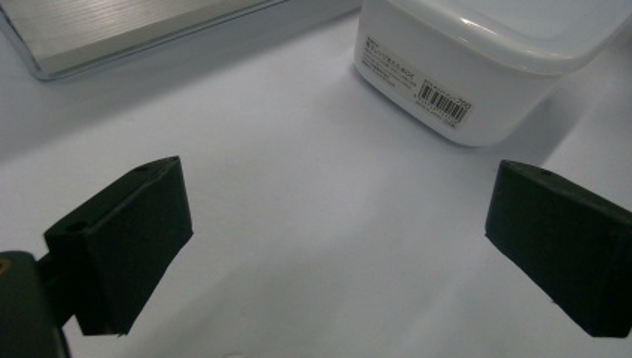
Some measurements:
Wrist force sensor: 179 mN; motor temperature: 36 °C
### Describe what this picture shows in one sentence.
Two dark gripper fingers are spread open over a plain white surface, with a white container bearing a barcode label at the upper right and part of a flat, silvery, tray-like object at the upper left.

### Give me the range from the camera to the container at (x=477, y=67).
14.0 cm

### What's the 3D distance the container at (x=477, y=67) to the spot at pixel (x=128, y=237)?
14.4 cm

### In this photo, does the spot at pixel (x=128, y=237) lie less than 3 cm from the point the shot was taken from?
no

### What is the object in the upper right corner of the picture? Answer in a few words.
A white container

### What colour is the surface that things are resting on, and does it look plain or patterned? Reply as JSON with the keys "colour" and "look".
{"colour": "white", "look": "plain"}

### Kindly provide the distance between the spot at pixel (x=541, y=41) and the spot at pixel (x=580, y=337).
11.9 cm

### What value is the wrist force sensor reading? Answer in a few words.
179 mN

